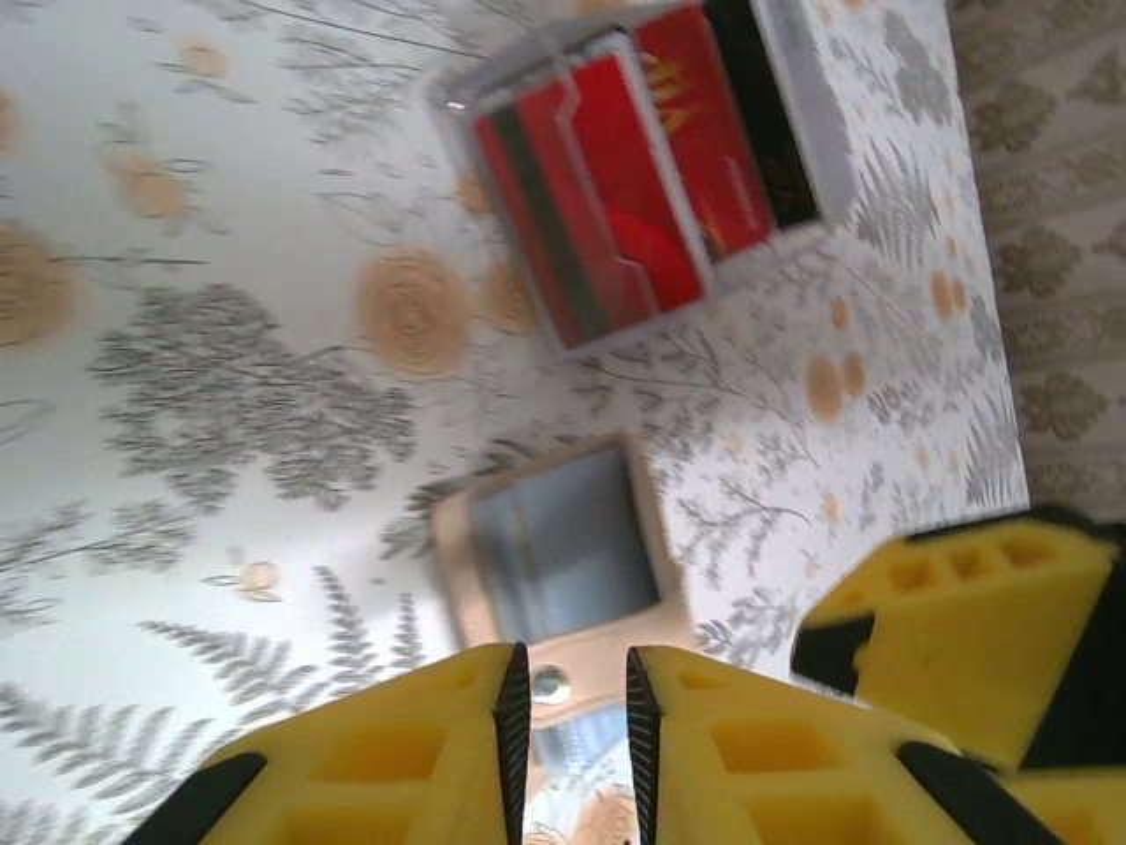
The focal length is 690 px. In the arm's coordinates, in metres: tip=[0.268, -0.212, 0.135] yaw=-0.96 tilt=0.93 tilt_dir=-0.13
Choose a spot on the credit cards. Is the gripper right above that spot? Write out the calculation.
Credit cards: pixel (625, 168)
Where the gripper would land: (275, 616)
Offset right in the image ≈ 0.087 m
Offset up in the image ≈ 0.140 m
Image right, in the arm's axes = (cos(yaw), sin(yaw)) = (cos(-0.96), sin(-0.96)) = (0.574, -0.819)
Image up, in the arm's axes = (-sin(yaw), cos(yaw)) = (0.819, 0.574)
Move = offset right × image right + offset up × image up = 0.087 × (0.574, -0.819) + 0.140 × (0.819, 0.574) = (0.165, 0.009) m
Goal = tip + move = (0.268, -0.212) + (0.165, 0.009) = (0.433, -0.203) m
Distance to move = √(0.165² + 0.009²) = 0.165 m
Lined up (within 0.02 m)? 0.165 ≥ 0.02, so no
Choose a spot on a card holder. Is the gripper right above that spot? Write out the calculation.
Card holder: pixel (560, 537)
Where the gripper would land: (275, 616)
Offset right in the image ≈ 0.076 m
Offset up in the image ≈ 0.020 m
Image right, in the arm's axes = (cos(yaw), sin(yaw)) = (cos(-0.96), sin(-0.96)) = (0.574, -0.819)
Image up, in the arm's axes = (-sin(yaw), cos(yaw)) = (0.819, 0.574)
Move = offset right × image right + offset up × image up = 0.076 × (0.574, -0.819) + 0.020 × (0.819, 0.574) = (0.060, -0.051) m
Goal = tip + move = (0.268, -0.212) + (0.060, -0.051) = (0.328, -0.263) m
Distance to move = √(0.060² + (-0.051)²) = 0.079 m
Lined up (within 0.02 m)? 0.079 ≥ 0.02, so no
